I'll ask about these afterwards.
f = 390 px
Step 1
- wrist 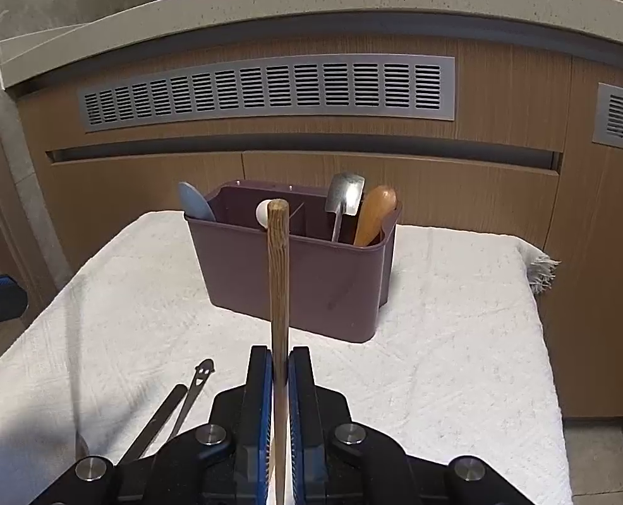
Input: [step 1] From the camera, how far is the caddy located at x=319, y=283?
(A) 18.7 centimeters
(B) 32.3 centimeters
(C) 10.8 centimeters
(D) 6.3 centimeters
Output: (B)
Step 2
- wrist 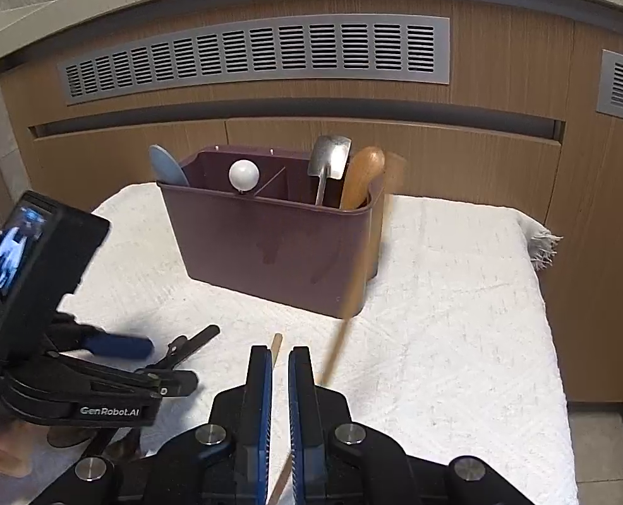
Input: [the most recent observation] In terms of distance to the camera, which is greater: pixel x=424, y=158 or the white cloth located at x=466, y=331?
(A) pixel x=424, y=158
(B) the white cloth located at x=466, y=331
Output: (A)
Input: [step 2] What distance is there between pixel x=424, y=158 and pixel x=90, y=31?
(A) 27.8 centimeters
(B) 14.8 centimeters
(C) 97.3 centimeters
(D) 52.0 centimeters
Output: (D)
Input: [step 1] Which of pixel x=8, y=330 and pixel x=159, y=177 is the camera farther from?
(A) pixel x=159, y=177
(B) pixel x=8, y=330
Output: (B)
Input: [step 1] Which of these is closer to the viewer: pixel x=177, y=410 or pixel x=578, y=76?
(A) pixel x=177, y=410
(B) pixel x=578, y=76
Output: (A)
